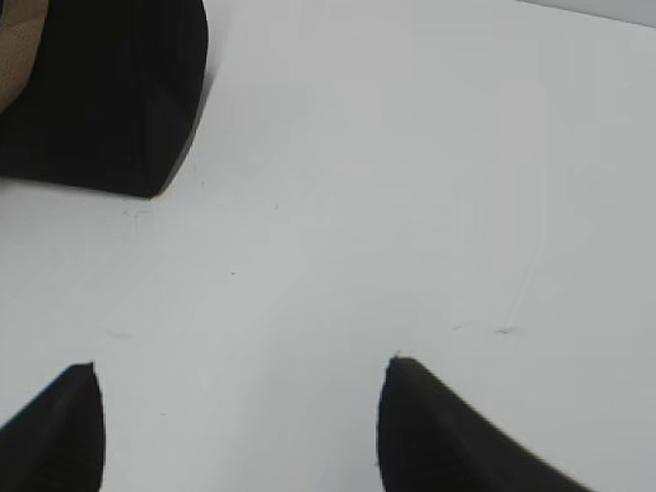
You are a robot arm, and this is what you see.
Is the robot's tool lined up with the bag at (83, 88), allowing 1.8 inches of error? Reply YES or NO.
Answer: NO
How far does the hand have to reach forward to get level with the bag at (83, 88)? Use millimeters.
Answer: 298 millimeters
